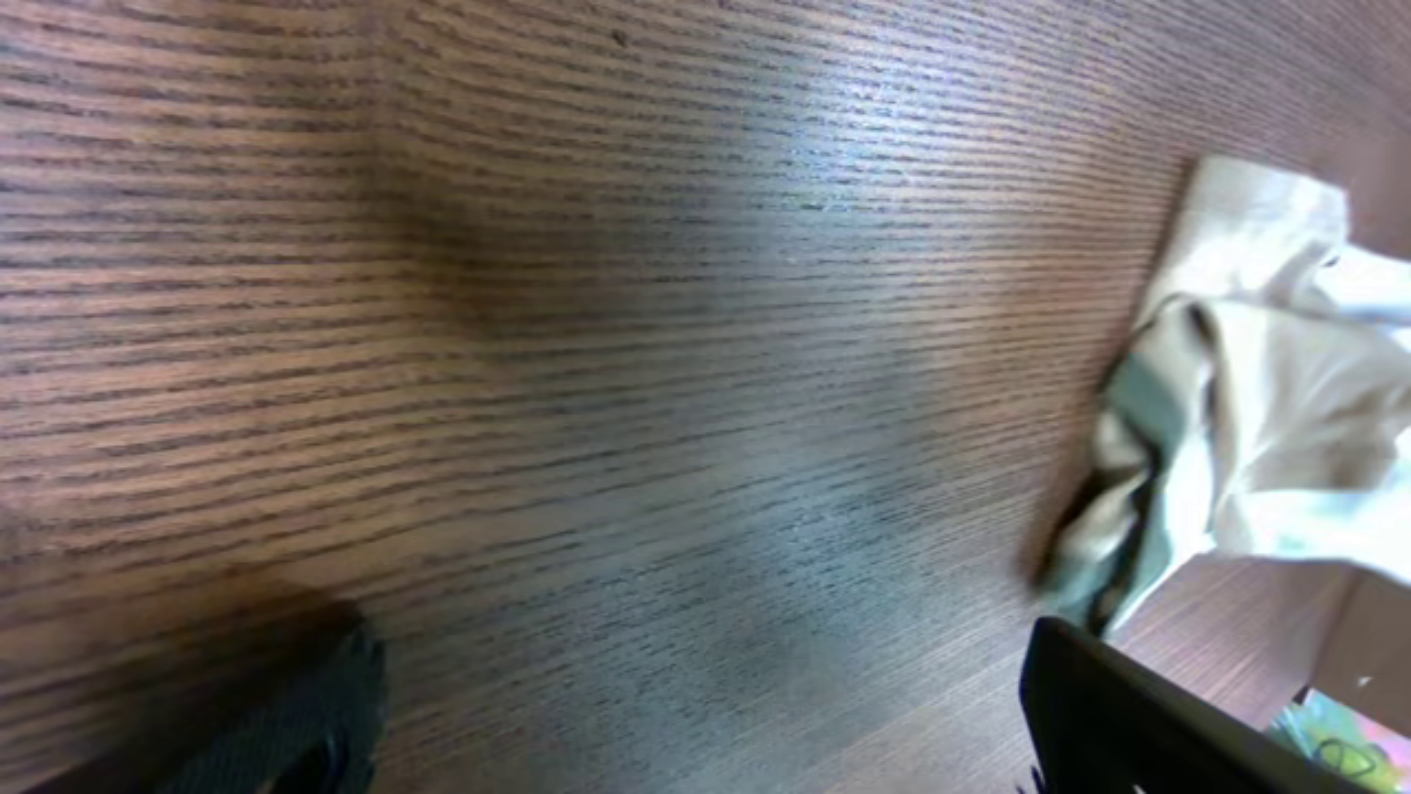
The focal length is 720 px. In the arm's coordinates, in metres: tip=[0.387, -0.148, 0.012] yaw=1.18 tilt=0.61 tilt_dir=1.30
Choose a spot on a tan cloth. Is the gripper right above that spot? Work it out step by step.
Tan cloth: at (1251, 437)
Where the gripper would land: (605, 552)
Offset right in the image: about 0.175 m
Offset up in the image: about -0.013 m, ignoring height (the point only appears above the landing spot because of the viewpoint)
Image right, in the arm's axes = (cos(yaw), sin(yaw)) = (cos(1.18), sin(1.18)) = (0.381, 0.925)
Image up, in the arm's axes = (-sin(yaw), cos(yaw)) = (-0.925, 0.381)
Move = offset right * image right + offset up * image up = 0.175 * (0.381, 0.925) + (-0.013) * (-0.925, 0.381) = (0.079, 0.157) m
Goal = tip + move = (0.387, -0.148) + (0.079, 0.157) = (0.466, 0.009) m
Length of the move = sqrt(0.079^2 + 0.157^2) = 0.176 m
Lined up (within 0.02 m)? 0.176 >= 0.02, so no
